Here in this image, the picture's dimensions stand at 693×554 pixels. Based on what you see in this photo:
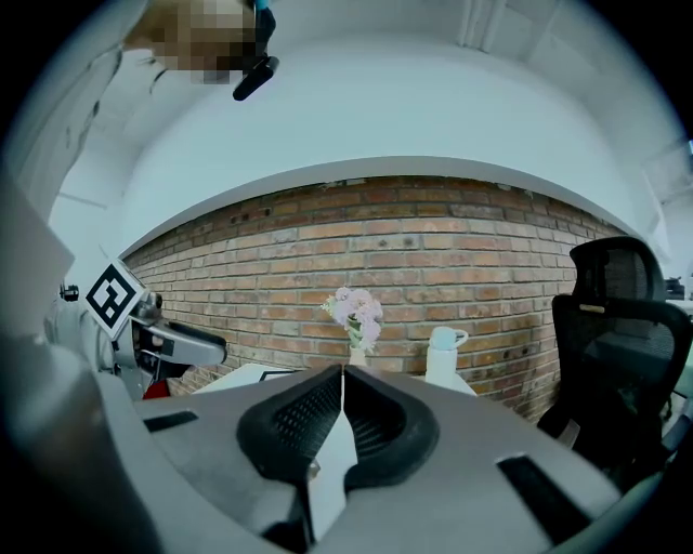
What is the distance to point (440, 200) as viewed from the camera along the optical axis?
0.49 meters

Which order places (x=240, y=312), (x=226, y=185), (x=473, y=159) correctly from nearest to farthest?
(x=473, y=159) → (x=226, y=185) → (x=240, y=312)

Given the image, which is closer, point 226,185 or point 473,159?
point 473,159

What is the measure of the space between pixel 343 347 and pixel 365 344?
0.762ft

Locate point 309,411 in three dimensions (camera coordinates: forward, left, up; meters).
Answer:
(0.069, 0.019, -0.066)

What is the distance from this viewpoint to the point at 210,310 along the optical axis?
0.63 metres

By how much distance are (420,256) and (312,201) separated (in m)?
0.43

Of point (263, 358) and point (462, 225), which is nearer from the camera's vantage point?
point (462, 225)

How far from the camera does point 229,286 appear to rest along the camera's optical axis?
2.026ft

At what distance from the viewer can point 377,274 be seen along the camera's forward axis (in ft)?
1.71

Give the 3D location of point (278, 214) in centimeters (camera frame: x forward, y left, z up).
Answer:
(58.8, 26.6, 26.8)

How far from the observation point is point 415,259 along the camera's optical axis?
0.50 metres

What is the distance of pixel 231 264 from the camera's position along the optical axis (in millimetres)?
620

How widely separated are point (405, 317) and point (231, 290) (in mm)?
697

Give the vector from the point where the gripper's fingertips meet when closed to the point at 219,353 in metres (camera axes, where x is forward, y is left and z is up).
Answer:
(0.050, 0.144, -0.031)

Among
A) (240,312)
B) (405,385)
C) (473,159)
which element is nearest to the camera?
(405,385)

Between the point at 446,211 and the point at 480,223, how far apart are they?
135 millimetres

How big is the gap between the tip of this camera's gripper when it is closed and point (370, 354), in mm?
455

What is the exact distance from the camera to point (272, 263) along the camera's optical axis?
584mm

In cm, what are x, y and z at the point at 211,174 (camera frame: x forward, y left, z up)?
(49.1, 56.2, 45.2)

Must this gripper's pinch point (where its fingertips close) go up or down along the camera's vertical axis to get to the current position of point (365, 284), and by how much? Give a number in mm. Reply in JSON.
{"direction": "up", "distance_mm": 49}

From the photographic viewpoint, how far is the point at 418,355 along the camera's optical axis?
0.49 meters

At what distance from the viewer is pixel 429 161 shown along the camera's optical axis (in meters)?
0.39

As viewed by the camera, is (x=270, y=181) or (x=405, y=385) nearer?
(x=405, y=385)

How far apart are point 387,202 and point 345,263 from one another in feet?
0.84

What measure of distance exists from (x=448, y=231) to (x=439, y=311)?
0.889 feet

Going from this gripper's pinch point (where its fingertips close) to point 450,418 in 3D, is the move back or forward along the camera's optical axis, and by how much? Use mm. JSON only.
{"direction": "back", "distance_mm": 63}
